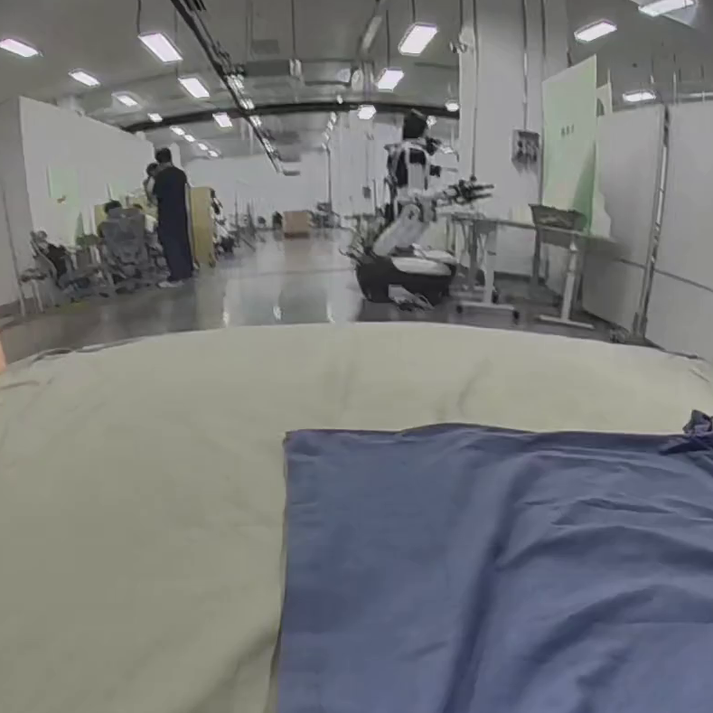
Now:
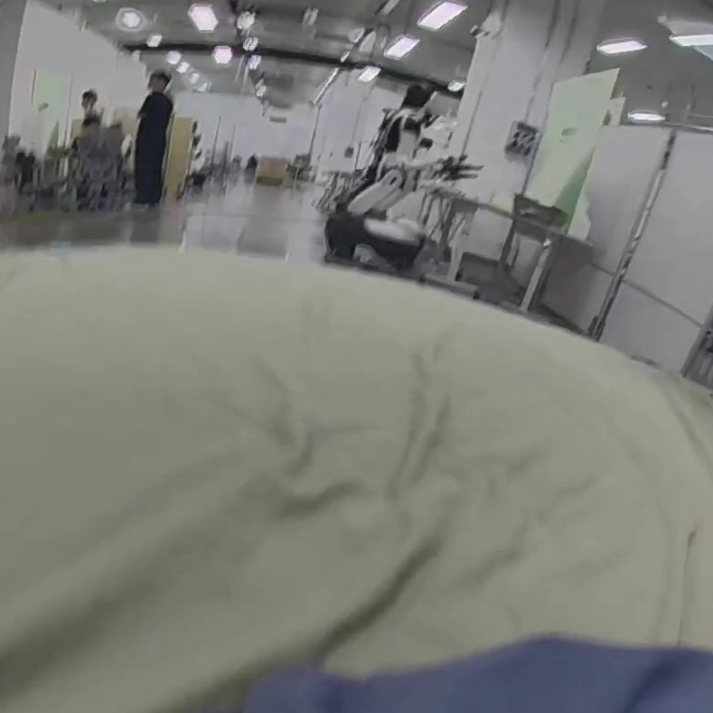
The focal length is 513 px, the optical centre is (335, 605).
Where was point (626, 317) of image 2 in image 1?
[665, 307]
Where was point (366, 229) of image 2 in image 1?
[395, 269]
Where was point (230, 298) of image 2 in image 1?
[255, 379]
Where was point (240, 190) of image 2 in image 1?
[271, 248]
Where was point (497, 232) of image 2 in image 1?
[523, 246]
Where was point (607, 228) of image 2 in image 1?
[627, 219]
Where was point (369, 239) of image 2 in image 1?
[399, 278]
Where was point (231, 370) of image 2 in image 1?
[255, 464]
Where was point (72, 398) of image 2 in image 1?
[106, 517]
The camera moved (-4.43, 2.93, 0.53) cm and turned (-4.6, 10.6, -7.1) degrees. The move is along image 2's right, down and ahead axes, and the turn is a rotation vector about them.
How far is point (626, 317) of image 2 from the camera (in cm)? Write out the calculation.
Same point in image 1: (665, 307)
Lens distortion: too large to triangulate
Depth ≈ 273.7 cm
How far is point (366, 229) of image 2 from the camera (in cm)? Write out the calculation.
Same point in image 1: (395, 269)
Lens distortion: too large to triangulate
Depth ≈ 311.2 cm
